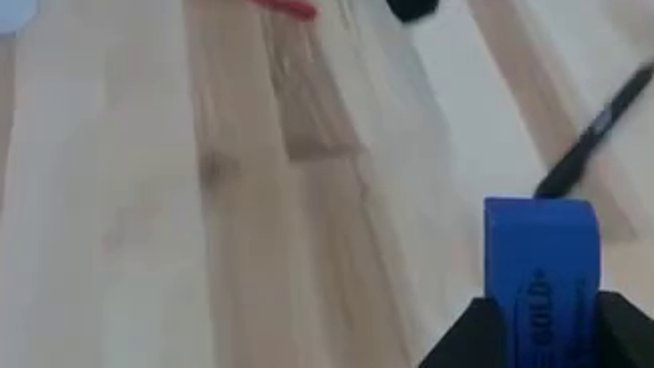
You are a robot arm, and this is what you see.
> How much farther away does point (542, 157) sit than the blue eraser at pixel (542, 264) (cm)? Round it. Tell me briefly.
Depth difference is 23 cm.
> Give the depth of point (586, 43) relative to the camera. Answer in cm. Round it. Tell me briefly.
It's 40 cm away.
> Is point (622, 332) located more distant from the camera compared to point (141, 101)? (Y/N)
N
